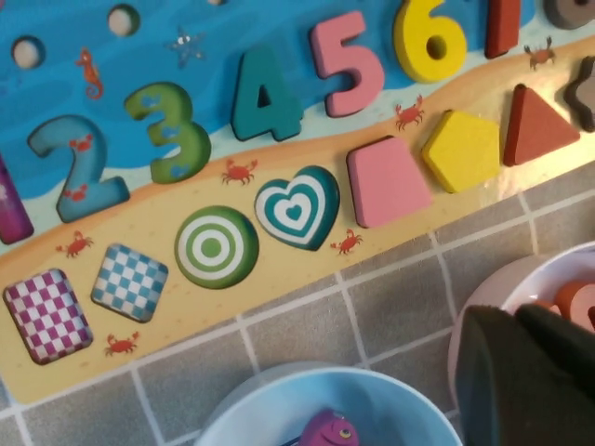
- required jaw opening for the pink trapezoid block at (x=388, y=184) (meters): 0.031
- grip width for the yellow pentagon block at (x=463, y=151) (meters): 0.035
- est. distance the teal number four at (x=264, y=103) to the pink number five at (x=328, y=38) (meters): 0.037
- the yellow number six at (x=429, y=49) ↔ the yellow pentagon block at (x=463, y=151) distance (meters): 0.047
